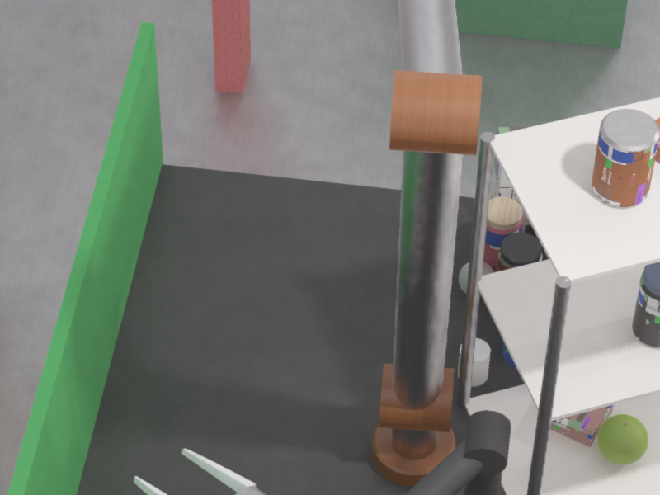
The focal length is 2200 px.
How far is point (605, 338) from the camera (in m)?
3.002
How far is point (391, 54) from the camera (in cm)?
504.8
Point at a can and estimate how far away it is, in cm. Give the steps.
Position in the image: (624, 157)
Edges: (616, 206), (633, 109)
Size in pixels = √((633 - 616)² + (206 - 109)²) = 98 px
True size ≈ 12.6 cm
Distance from the camera = focal length · true size / size in pixels = 2200 · 12.6 / 98 = 282.9 cm
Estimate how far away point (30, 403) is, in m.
4.372
